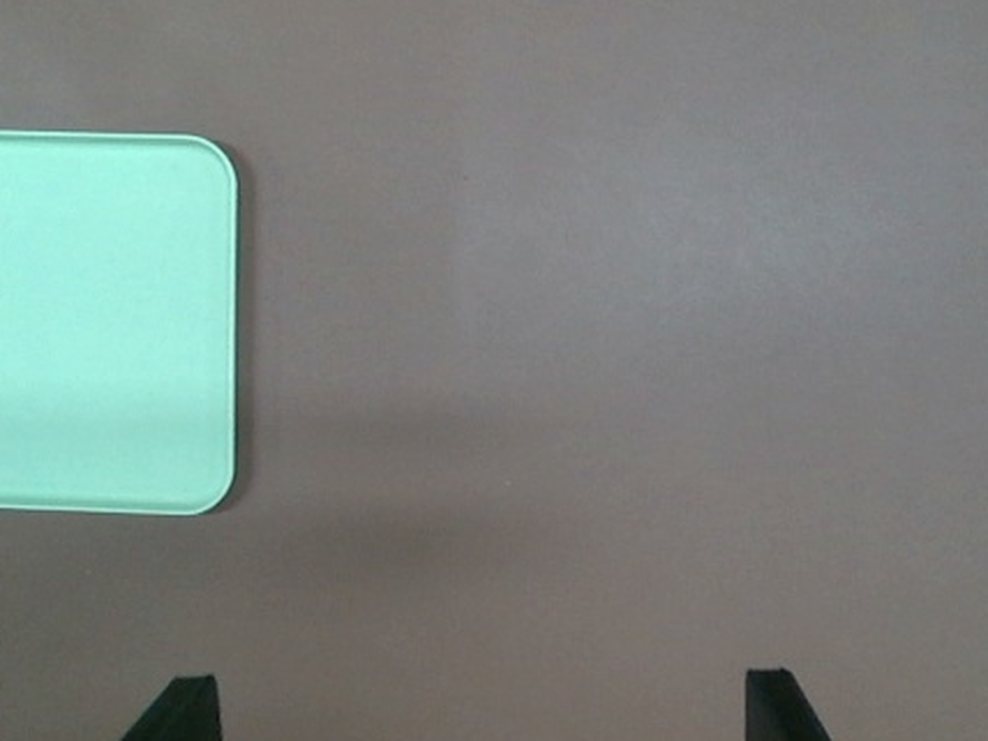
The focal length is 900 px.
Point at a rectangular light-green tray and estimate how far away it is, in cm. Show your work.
Position in the image: (17, 298)
Edge pixels: (11, 507), (21, 135)
Size in pixels = √((21 − 11)² + (507 − 135)²) = 372 px
Physical size ≈ 26.4 cm
Depth = focal length × physical size / size in pixels = 900 × 26.4 / 372 = 63.9 cm
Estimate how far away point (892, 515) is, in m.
0.630
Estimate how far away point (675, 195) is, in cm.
61.9
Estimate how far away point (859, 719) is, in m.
0.639
